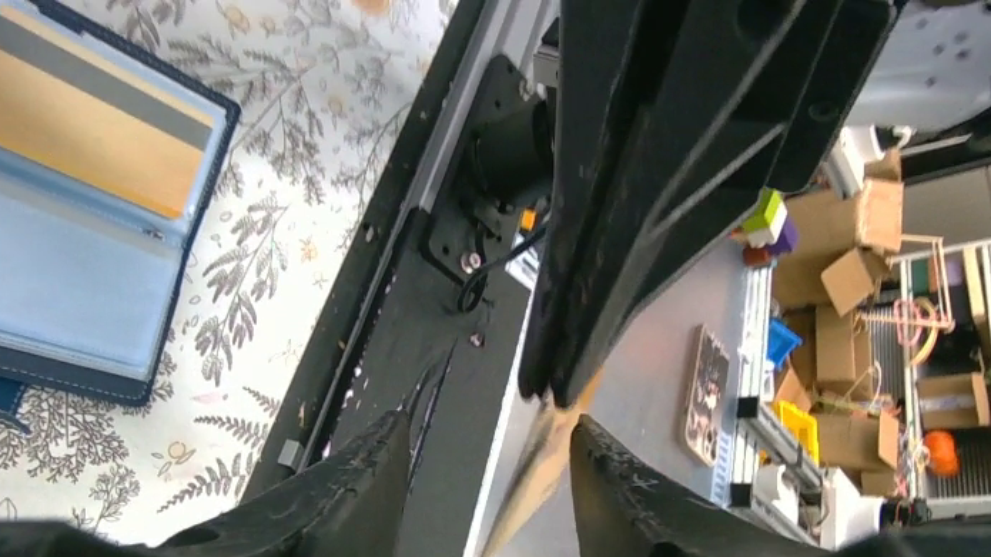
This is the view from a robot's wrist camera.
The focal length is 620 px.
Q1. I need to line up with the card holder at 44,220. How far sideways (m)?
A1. 0.179 m left

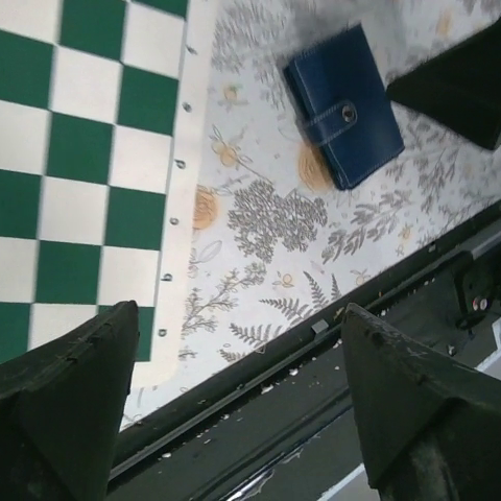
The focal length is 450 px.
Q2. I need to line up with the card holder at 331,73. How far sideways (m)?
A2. 0.065 m right

